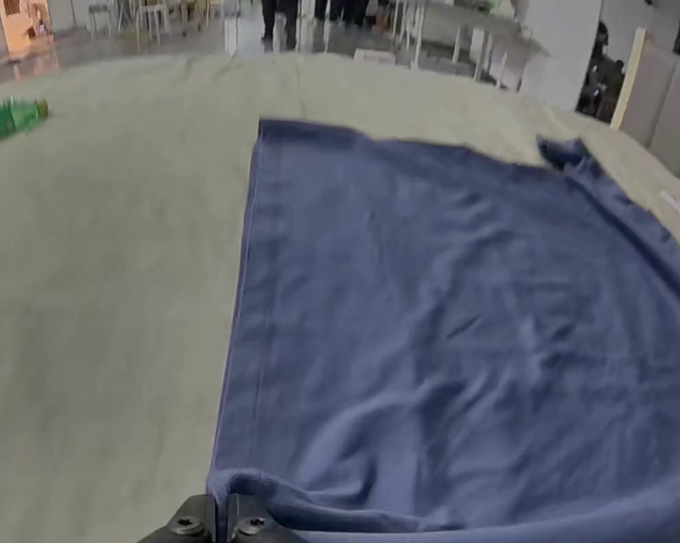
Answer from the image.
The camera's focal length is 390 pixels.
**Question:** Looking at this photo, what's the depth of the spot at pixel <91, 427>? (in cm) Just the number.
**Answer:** 14.8

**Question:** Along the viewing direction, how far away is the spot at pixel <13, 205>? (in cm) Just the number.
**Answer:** 27.9

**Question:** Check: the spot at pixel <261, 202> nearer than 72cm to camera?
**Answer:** Yes.

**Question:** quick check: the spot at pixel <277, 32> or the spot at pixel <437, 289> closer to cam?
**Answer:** spot at pixel <437, 289>

